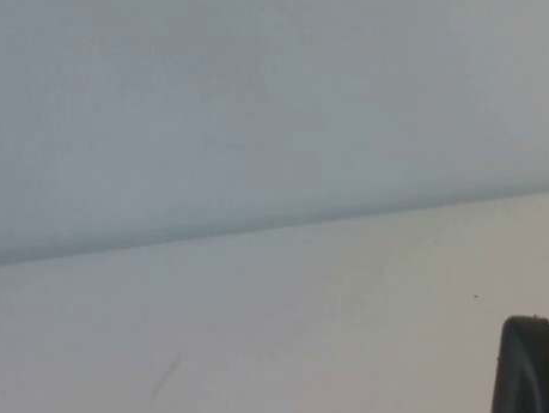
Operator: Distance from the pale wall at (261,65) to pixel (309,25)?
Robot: 5.8 cm
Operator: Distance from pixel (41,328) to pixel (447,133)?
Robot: 42.3 cm
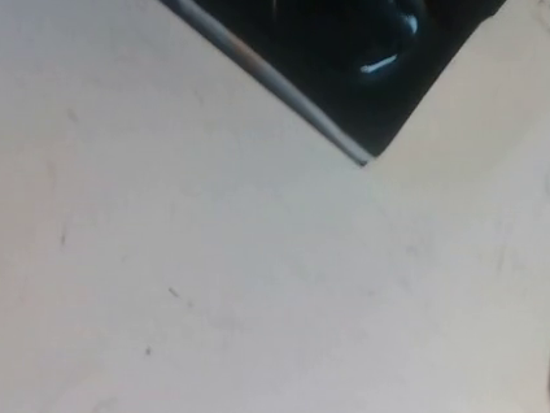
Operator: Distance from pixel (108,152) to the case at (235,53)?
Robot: 6.4 cm
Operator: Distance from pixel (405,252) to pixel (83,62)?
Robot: 14.9 cm
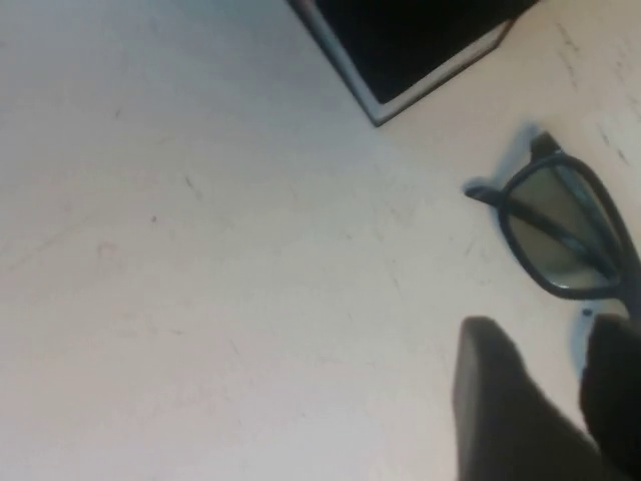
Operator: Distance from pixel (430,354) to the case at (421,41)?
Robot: 13.7 cm
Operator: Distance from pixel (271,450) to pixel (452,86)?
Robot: 18.8 cm
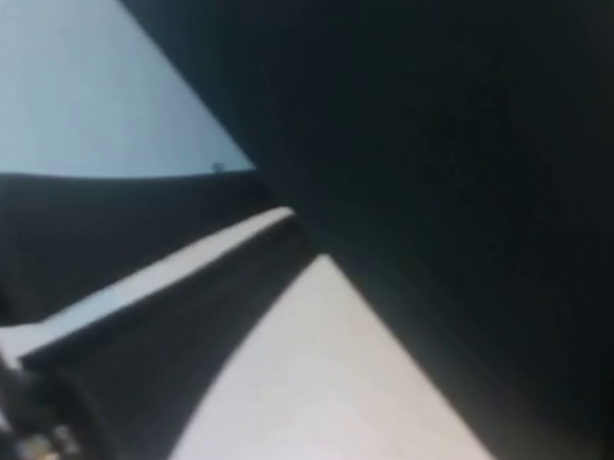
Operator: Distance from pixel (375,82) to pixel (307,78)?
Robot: 1.4 cm
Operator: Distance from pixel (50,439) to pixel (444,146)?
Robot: 8.5 cm
